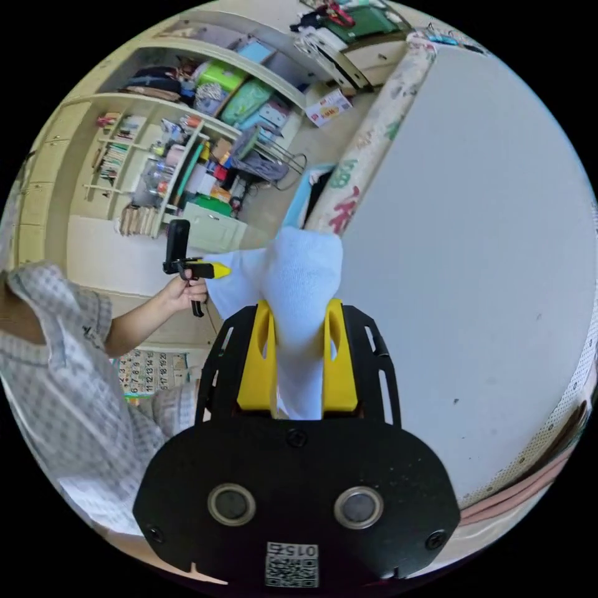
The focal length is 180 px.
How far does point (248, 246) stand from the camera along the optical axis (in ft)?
6.276

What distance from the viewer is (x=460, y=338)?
0.636ft

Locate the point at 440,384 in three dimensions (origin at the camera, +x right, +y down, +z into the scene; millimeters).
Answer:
(207, 116, 204)

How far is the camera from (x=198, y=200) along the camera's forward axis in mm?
1647

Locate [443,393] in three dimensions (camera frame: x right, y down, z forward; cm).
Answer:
(21.3, 13.1, 19.7)

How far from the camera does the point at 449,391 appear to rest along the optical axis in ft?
0.629

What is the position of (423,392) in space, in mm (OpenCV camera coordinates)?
(188, 132, 219)

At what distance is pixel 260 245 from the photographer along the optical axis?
5.728 feet

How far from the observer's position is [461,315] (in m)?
0.197

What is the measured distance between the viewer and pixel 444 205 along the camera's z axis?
0.219 meters

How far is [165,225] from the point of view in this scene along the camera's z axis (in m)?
1.642

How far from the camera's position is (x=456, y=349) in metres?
0.195
